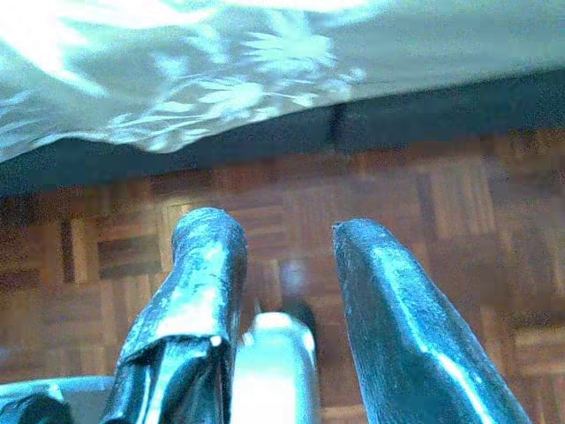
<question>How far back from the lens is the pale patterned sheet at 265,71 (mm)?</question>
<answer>386 millimetres</answer>
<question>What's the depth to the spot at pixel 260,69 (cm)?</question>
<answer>38.0 centimetres</answer>
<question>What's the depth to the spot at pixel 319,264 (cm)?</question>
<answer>69.0 centimetres</answer>
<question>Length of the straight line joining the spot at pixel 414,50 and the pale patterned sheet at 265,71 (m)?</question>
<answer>0.160 metres</answer>
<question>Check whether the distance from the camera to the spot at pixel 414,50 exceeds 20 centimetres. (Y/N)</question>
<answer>Y</answer>
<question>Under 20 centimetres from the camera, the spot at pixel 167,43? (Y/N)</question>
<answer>N</answer>
